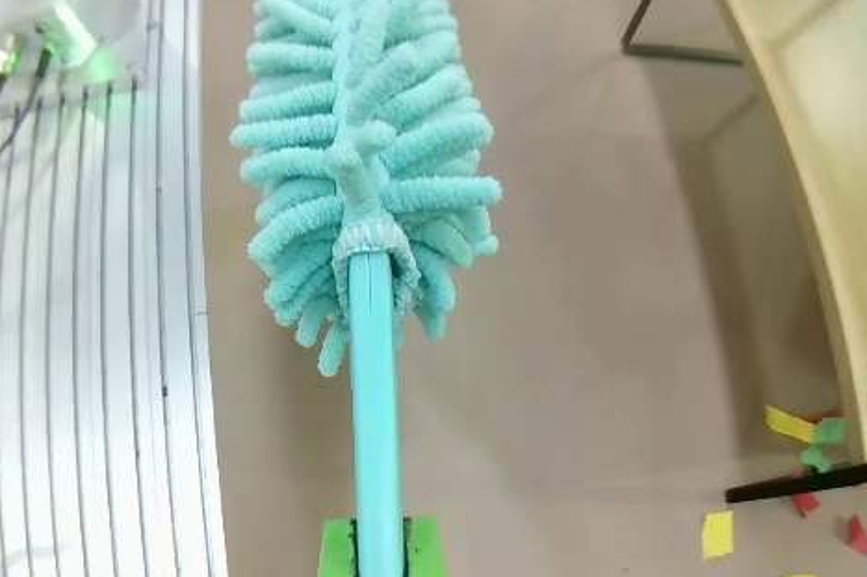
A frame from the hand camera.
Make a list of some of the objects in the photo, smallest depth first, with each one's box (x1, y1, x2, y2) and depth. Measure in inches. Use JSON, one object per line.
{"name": "yellow paper piece", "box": [702, 510, 733, 560], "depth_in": 16.9}
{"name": "green paper piece", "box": [800, 445, 832, 473], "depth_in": 17.2}
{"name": "green paper piece", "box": [813, 417, 847, 445], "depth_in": 17.3}
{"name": "yellow paper piece", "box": [765, 406, 815, 443], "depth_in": 17.5}

